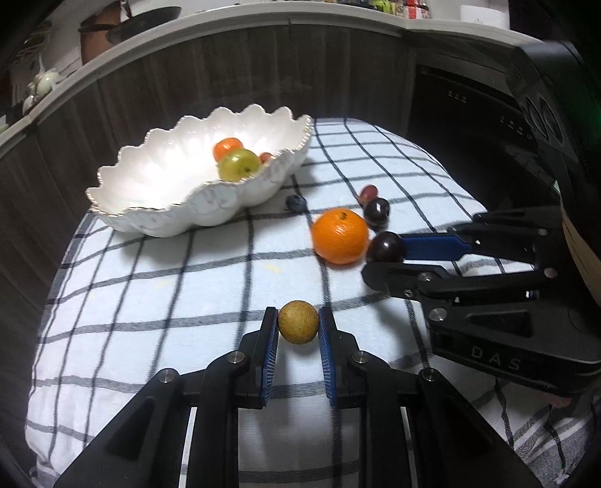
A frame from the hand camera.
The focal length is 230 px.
- depth margin point (260, 79) over point (151, 234): 0.340 m.
- distance from point (151, 234) to point (118, 211): 0.087 m.
- distance camera to point (118, 211): 0.198 m.
- point (429, 157)–point (403, 159) distance: 0.067 m.
- point (260, 79) ↔ point (115, 235) distance: 0.568 m.
- depth order point (115, 235) vs point (410, 170) - farther: Point (410, 170).
- camera-to-point (403, 159) distance: 0.299 m.
